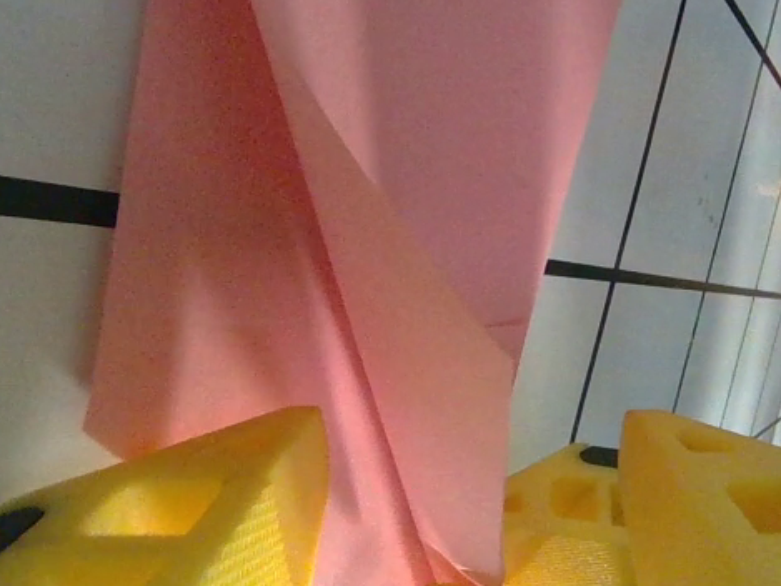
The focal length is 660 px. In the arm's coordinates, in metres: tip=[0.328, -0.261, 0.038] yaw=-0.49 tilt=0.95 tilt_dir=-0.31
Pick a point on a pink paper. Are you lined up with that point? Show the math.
Pink paper: pixel (348, 170)
Going straight down, the gripper lands at: (340, 378)
Error right in the image ~ 0.001 m
Error up in the image ~ 0.036 m
Image right, in the arm's axes = (cos(yaw), sin(yaw)) = (cos(-0.49), sin(-0.49)) = (0.882, -0.471)
Image up, in the arm's axes = (-sin(yaw), cos(yaw)) = (0.471, 0.882)
Move = error right * image right + error up * image up = 0.001 * (0.882, -0.471) + 0.036 * (0.471, 0.882) = (0.018, 0.031) m
New position = tip + move = (0.328, -0.261) + (0.018, 0.031) = (0.346, -0.230) m
Distance to move = sqrt(0.018**2 + 0.031**2) = 0.036 m
Lined up (within 0.02 m)? 0.036 >= 0.02, so no
